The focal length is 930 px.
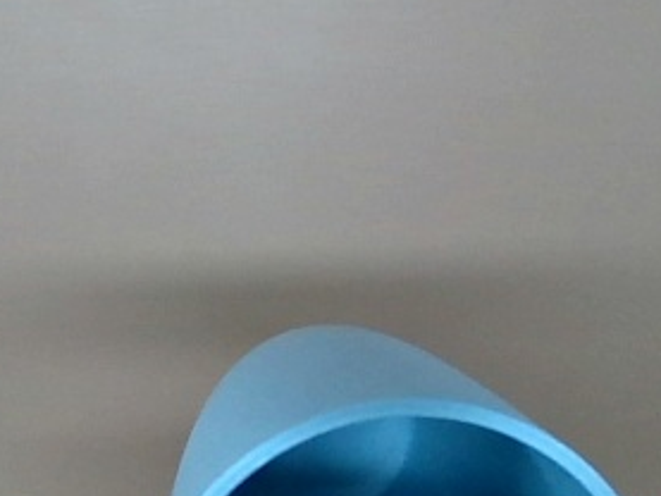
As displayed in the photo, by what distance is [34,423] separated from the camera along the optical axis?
1.272 feet

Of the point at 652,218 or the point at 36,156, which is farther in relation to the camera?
the point at 652,218

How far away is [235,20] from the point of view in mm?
368

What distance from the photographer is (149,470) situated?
0.396 metres

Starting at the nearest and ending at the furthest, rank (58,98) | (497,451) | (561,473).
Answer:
1. (561,473)
2. (497,451)
3. (58,98)

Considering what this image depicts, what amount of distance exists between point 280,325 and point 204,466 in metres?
0.245

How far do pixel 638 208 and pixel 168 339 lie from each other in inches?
7.99

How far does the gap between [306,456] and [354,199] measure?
153 mm

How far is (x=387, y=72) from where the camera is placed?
0.378 m

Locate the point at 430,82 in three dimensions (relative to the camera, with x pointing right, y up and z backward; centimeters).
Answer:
(4.0, 6.7, -38.1)

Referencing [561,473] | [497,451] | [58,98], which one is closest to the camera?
[561,473]

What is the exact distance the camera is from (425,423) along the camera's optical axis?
23.7cm

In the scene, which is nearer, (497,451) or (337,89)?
(497,451)

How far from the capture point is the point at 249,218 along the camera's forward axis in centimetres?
38.3

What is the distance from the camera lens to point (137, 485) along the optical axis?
15.62 inches

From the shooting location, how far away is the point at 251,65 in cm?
37.2

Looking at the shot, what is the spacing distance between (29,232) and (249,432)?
0.260 meters

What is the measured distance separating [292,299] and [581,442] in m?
0.140

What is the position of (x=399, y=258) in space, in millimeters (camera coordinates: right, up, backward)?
(28, -4, -392)

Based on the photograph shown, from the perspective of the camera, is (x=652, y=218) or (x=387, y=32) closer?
(x=387, y=32)

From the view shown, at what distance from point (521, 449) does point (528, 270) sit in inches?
8.56

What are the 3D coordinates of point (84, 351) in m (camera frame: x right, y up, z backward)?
(-0.105, -0.044, -0.385)

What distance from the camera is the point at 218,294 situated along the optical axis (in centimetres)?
38.7
